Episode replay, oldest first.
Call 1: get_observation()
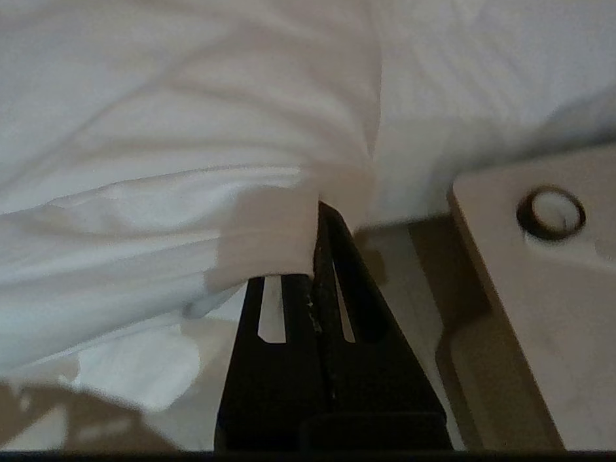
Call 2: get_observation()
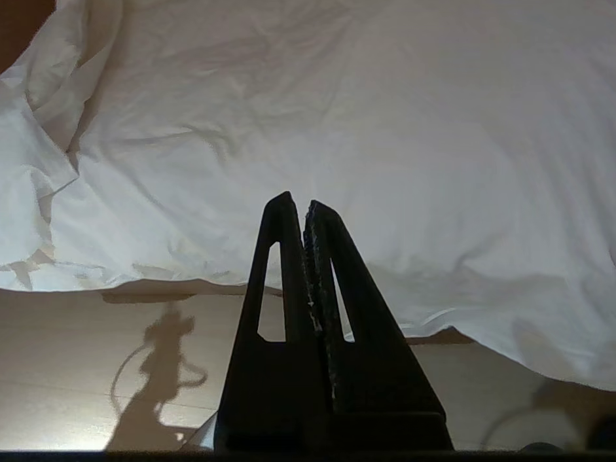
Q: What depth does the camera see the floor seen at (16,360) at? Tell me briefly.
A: Around 142.9cm.
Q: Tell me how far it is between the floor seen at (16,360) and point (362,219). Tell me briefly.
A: That's roughly 149.8cm.
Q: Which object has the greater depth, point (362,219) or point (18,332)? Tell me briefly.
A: It's point (18,332).
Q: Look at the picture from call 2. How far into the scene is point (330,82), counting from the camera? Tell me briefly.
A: Looks like 68.2cm.
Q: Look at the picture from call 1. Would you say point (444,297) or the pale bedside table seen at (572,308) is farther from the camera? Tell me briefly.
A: It's point (444,297).
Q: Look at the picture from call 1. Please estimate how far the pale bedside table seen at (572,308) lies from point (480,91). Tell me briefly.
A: About 23.8cm.
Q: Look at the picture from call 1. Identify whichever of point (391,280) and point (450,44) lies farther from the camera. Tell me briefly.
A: Point (391,280) is the more distant one.
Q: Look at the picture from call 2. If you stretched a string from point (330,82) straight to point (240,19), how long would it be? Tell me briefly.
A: 41.2cm
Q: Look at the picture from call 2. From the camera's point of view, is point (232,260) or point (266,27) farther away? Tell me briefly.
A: My answer is point (266,27).
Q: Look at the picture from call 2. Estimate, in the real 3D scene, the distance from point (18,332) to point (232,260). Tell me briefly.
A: About 126.0cm, straight-line.
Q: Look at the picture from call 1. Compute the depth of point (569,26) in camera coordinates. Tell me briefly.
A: I'd estimate 49.1cm.
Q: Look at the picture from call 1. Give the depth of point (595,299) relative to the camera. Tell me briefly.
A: The camera is 43.0cm from point (595,299).
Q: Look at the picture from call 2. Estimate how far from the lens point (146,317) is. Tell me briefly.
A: 132.8cm from the camera.
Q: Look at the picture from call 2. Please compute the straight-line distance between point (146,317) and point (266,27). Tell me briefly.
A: approx 94.1cm
